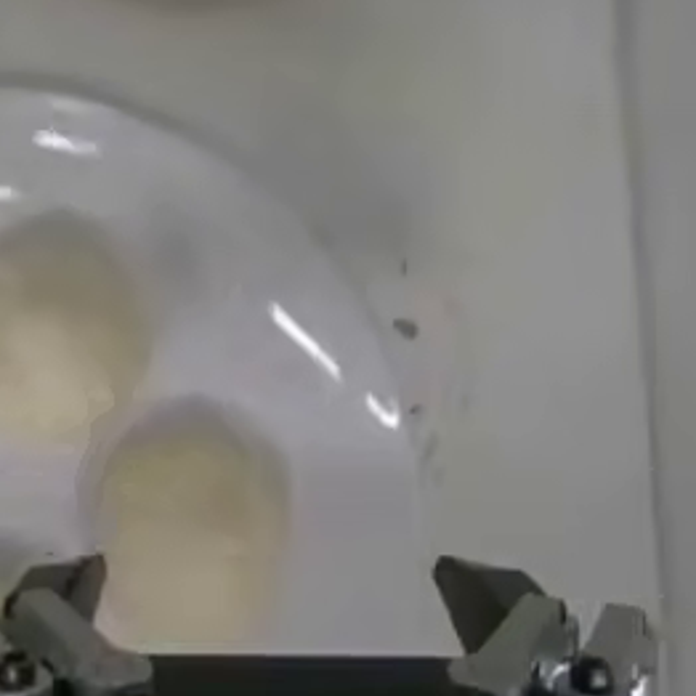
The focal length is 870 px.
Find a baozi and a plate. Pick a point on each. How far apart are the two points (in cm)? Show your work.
Baozi: at (189, 508), depth ≈ 34.7 cm
Plate: at (251, 221), depth ≈ 36.2 cm
Offset in the image plane ≈ 11.9 cm
Depth offset = 36.2 - 34.7 = 1.5 cm
Distance = sqrt(offset in the image plane^2 + depth offset^2) = sqrt(11.9^2 + 1.5^2) = 12.0 cm
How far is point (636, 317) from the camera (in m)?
0.432
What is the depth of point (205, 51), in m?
0.374
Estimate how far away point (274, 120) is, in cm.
38.0
